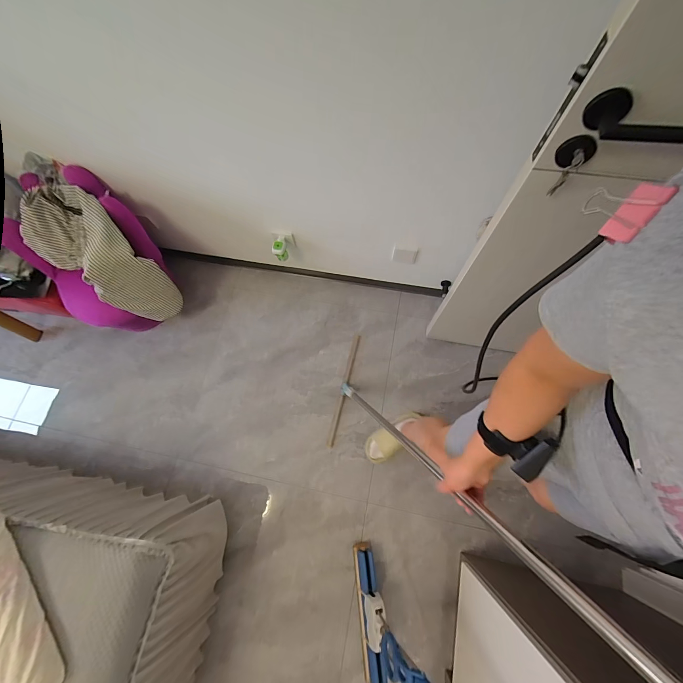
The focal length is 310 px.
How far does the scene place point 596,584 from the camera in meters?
1.012

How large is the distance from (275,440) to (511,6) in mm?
1273

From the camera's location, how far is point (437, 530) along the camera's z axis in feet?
3.672

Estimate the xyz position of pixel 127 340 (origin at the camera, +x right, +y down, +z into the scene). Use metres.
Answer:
(-0.969, -0.004, 1.391)

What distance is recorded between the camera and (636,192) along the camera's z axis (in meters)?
0.183

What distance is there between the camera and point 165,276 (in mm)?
1156

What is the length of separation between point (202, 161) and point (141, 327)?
78.5 cm

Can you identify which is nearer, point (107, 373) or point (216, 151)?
point (216, 151)

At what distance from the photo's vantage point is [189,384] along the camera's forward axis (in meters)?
1.322

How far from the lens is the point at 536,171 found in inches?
20.92

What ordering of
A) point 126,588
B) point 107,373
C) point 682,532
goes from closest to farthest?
point 682,532 < point 126,588 < point 107,373

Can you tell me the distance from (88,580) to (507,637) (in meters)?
0.972

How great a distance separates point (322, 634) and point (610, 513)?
3.543ft

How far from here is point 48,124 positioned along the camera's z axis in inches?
35.42

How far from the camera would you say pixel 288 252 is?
4.173 ft

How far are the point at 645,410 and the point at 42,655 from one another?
1051 millimetres

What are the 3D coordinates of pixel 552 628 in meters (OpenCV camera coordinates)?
(0.434, 0.589, 0.633)

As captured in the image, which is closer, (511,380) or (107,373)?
(511,380)

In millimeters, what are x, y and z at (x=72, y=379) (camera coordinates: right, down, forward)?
(-1188, 167, 1357)

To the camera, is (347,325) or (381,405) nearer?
(381,405)

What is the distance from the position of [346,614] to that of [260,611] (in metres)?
0.296

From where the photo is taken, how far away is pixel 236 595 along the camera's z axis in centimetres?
107.5

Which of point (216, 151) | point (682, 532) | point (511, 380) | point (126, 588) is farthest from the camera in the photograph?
point (216, 151)
